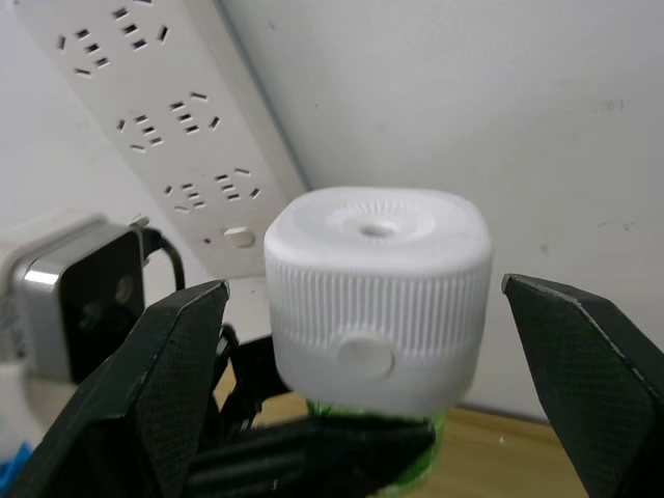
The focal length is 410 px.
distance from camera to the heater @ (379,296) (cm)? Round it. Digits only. 9
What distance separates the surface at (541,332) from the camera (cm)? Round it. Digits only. 9
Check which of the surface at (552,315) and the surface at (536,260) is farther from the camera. surface at (536,260)
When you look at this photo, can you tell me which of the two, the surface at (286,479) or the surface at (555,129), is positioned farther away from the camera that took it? surface at (555,129)
